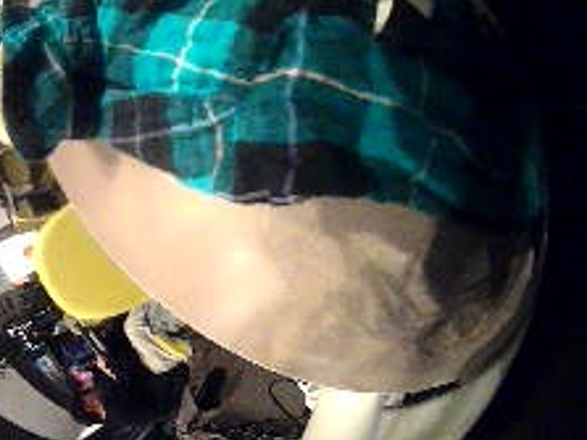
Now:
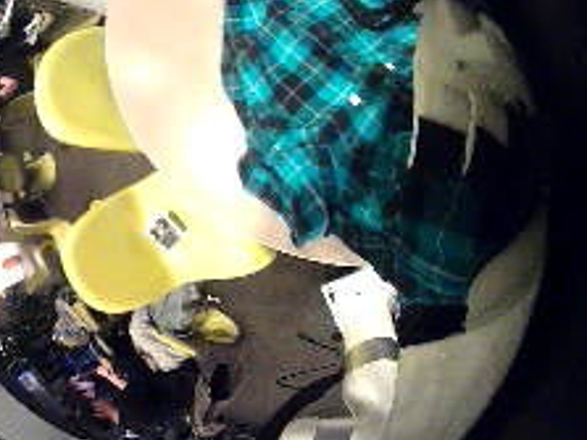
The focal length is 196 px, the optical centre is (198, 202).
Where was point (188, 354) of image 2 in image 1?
[179, 357]
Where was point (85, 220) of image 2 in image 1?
[51, 222]
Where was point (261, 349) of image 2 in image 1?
hidden
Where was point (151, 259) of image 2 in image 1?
hidden
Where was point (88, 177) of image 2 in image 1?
hidden
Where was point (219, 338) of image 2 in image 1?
hidden
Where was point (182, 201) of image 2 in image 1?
hidden
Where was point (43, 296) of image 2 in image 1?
hidden
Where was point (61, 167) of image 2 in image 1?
hidden
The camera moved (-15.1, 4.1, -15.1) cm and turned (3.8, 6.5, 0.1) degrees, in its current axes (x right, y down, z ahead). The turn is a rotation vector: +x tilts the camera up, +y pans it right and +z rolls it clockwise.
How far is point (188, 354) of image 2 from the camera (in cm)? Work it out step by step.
Match in image 1: (179, 357)
Lens distortion: too large to triangulate
Estimated depth ≈ 106.3 cm
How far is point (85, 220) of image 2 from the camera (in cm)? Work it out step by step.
Match in image 1: (51, 222)
Lens distortion: too large to triangulate
Estimated depth ≈ 66.6 cm
